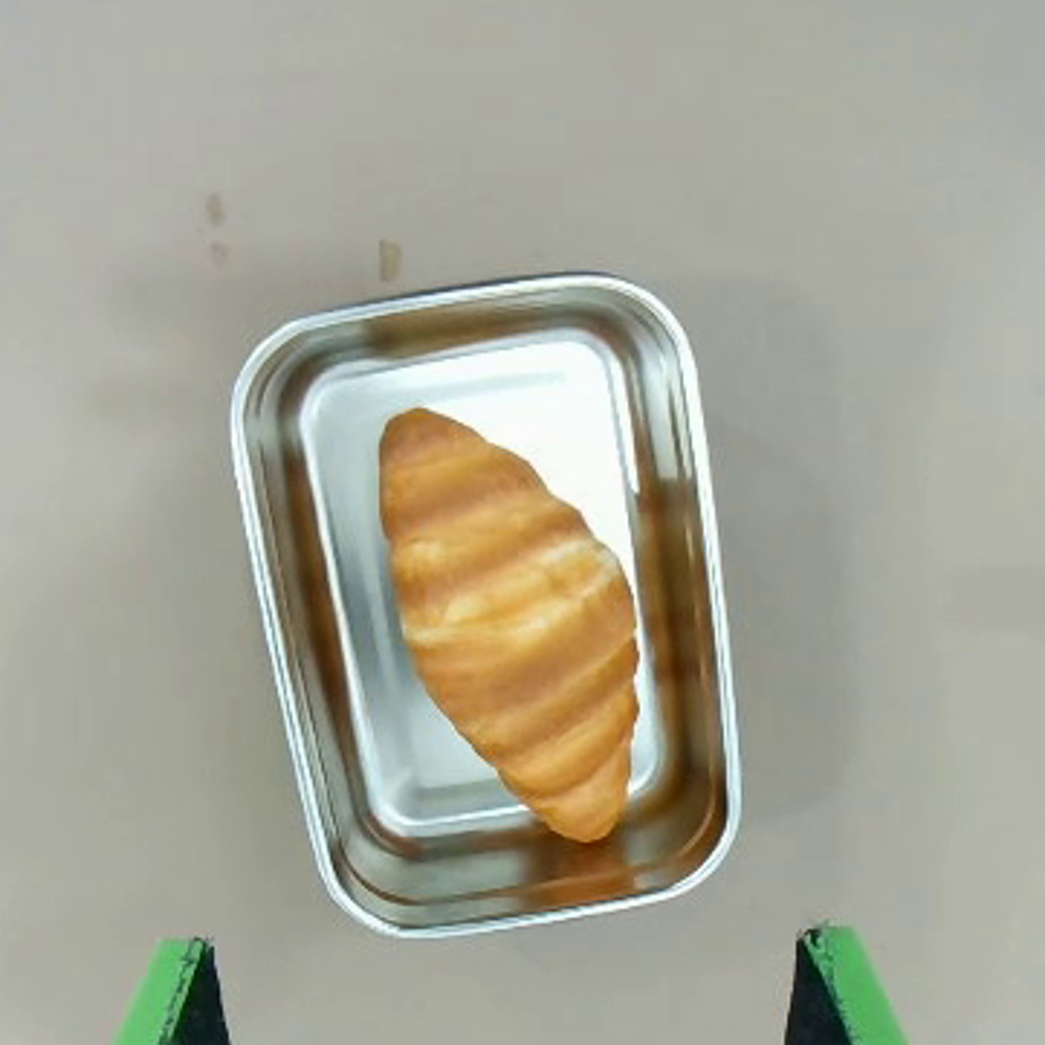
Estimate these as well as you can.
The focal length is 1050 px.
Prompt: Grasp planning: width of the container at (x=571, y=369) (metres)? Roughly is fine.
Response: 0.13

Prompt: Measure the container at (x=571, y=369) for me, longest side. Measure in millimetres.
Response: 195

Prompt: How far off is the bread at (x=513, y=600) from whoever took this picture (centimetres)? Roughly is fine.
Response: 30

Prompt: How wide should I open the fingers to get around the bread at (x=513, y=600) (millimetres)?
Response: 66

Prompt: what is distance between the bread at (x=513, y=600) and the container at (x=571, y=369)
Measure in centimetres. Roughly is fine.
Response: 8

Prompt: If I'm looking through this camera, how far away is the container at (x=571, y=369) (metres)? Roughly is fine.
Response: 0.32

